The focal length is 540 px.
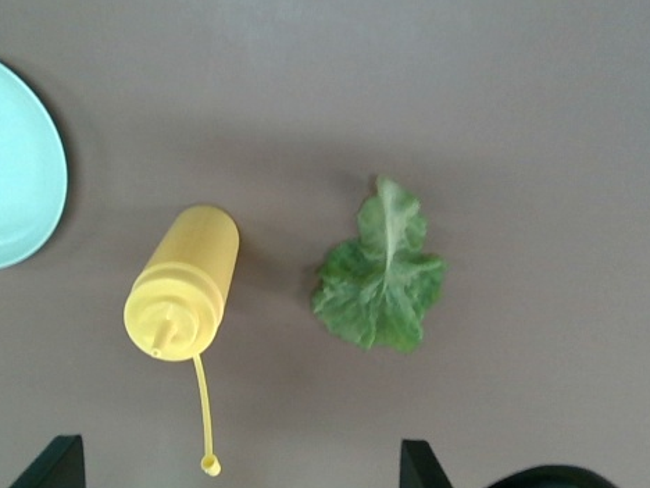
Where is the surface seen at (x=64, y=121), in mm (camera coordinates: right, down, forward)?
(-228, -107, 455)

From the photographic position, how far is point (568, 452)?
23.32 inches

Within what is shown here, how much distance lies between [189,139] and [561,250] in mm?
353

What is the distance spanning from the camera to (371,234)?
19.25 inches

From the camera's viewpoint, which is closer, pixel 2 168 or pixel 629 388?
pixel 2 168

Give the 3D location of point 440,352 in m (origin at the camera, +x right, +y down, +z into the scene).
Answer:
(0.115, 0.109, 0.546)

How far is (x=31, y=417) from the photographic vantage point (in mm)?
560

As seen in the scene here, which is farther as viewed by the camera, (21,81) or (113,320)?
(113,320)

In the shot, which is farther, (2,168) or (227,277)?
(2,168)

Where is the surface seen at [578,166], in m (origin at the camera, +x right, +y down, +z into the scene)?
(0.219, -0.067, 0.485)

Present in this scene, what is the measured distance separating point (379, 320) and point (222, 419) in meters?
0.205

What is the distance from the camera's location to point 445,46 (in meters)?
0.447

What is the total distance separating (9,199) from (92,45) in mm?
163

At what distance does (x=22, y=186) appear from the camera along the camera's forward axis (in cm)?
46.9

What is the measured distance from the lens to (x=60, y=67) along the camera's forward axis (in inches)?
17.30

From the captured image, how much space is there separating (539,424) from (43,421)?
535mm

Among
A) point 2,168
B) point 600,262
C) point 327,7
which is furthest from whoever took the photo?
point 600,262

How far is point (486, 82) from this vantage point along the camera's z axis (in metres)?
0.458

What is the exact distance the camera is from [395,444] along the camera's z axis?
583mm

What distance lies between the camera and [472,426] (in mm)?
577

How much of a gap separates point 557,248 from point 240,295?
0.981ft

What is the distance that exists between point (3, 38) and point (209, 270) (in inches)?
10.79

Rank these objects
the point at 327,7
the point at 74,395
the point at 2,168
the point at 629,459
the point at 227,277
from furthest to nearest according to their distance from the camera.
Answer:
the point at 629,459
the point at 74,395
the point at 2,168
the point at 327,7
the point at 227,277
